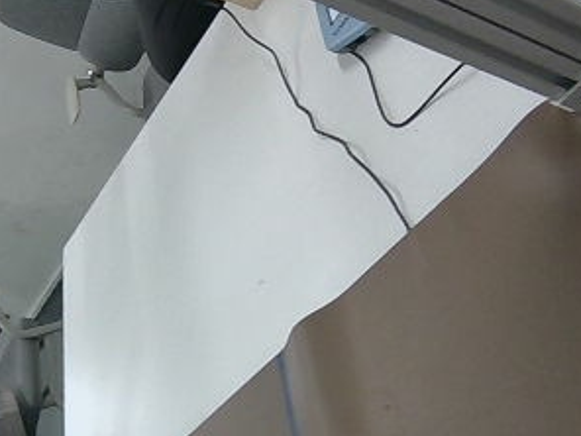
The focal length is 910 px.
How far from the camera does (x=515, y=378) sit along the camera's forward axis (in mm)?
592

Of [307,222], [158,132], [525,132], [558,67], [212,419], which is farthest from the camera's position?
[158,132]

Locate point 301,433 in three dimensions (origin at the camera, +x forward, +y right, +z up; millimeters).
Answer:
(776, 9, -184)

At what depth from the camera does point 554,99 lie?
57.7 centimetres

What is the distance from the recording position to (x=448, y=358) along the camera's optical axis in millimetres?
647

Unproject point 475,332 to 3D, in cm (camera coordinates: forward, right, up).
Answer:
(62.9, 12.6, -7.9)

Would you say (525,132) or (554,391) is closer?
(554,391)

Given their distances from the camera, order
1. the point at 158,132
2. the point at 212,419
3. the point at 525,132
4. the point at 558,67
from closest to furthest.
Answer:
the point at 558,67 < the point at 525,132 < the point at 212,419 < the point at 158,132

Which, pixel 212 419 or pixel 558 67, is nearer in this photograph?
pixel 558 67

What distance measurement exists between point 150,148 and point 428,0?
1051 mm

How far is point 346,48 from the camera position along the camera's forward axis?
103.6 cm

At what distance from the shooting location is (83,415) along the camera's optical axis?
4.874ft

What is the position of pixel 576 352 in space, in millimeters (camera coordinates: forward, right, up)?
(557, 171, -81)

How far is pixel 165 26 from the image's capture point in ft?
4.76

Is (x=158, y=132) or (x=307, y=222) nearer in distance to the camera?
(x=307, y=222)

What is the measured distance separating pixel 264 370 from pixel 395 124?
0.29m

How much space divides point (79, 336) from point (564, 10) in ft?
4.05

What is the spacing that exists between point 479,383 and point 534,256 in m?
0.09

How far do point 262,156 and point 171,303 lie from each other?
275 millimetres

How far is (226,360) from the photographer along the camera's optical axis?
1128mm

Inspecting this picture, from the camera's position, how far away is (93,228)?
1.65 m

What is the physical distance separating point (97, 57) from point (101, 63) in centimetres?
2.0

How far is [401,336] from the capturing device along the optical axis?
69.3 centimetres
